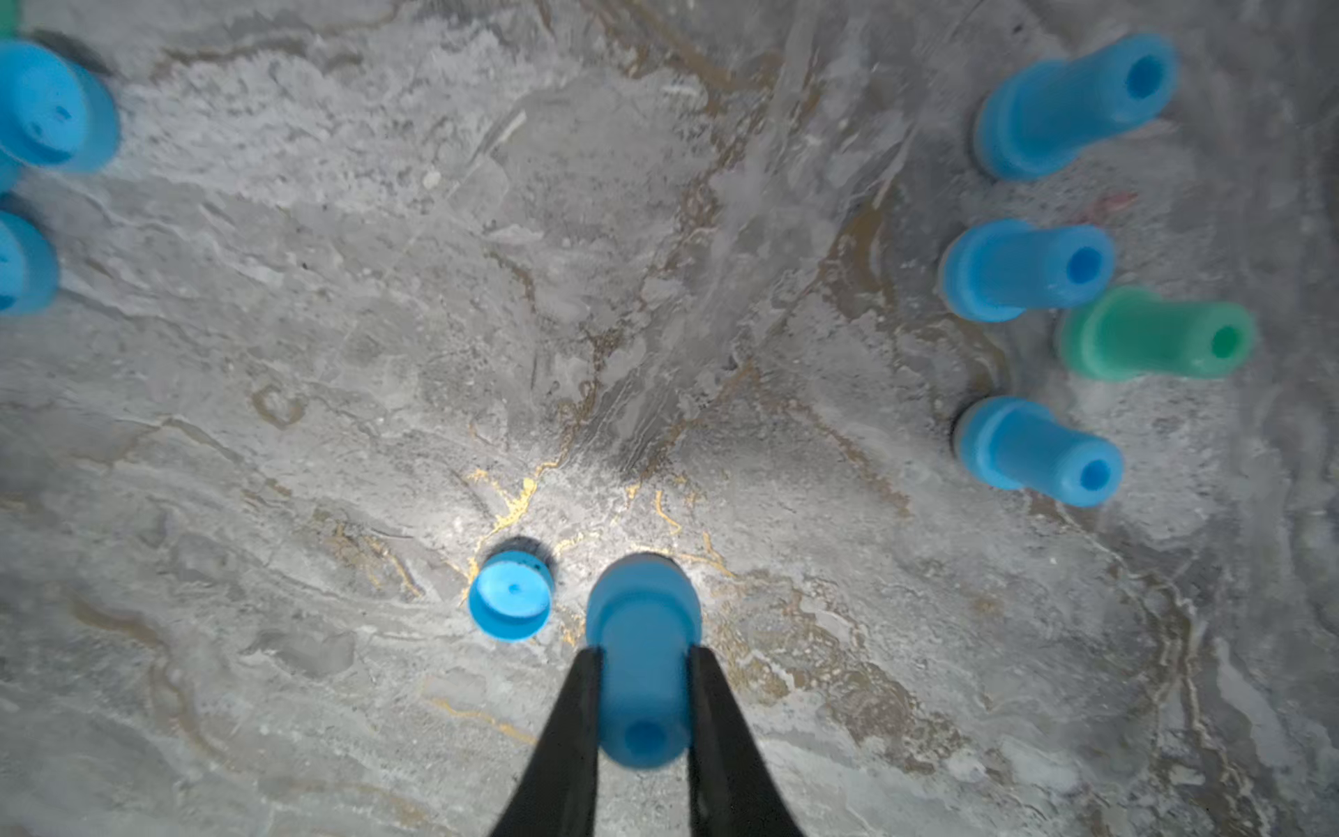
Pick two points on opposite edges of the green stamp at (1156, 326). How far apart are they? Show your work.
Physical span ≈ 2.1 cm
Opposite edges: (1156, 293), (1156, 374)
Span in pixels = 374 − 293 = 81 px
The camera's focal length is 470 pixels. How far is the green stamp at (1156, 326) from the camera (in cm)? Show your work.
Distance from the camera = focal length × physical span ÷ span in pixels = 470 × 2.1 ÷ 81 = 12.2 cm
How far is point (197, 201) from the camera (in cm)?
12.9
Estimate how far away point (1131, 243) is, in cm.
14.5
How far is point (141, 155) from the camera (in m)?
0.126
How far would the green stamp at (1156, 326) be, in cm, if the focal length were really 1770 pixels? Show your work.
Distance from the camera = focal length × physical span ÷ span in pixels = 1770 × 2.1 ÷ 81 = 45.9 cm
